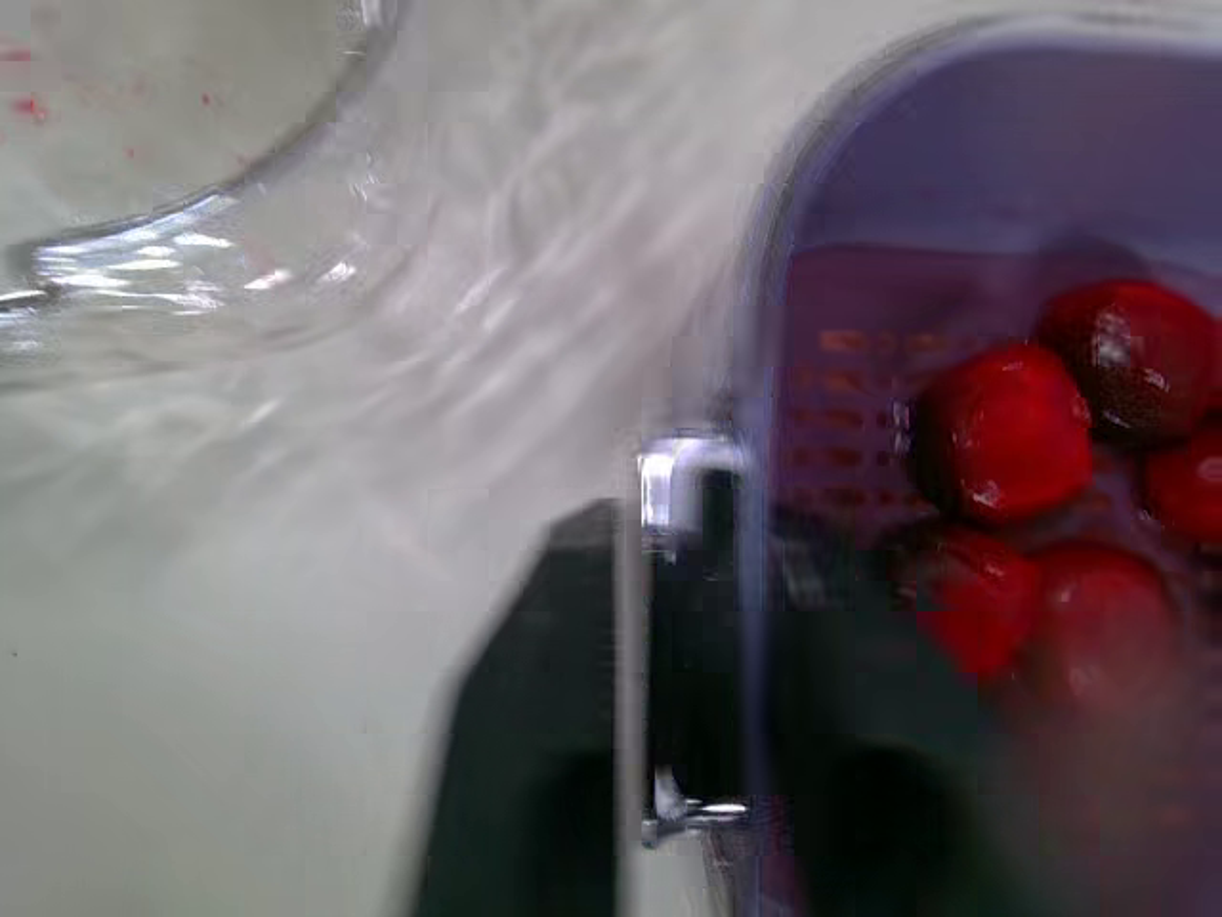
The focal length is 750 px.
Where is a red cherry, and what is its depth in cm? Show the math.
Position in the image: (999, 453)
Edges: (967, 361), (1029, 516)
Apparent size = sqrt((1029 - 967)^2 + (516 - 361)^2) = 167 px
True size: about 2.9 cm
Distance = focal length * true size / apparent size = 750 * 2.9 / 167 = 13.0 cm
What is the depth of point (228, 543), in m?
0.159
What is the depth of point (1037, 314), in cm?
13.9
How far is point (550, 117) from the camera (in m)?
0.163
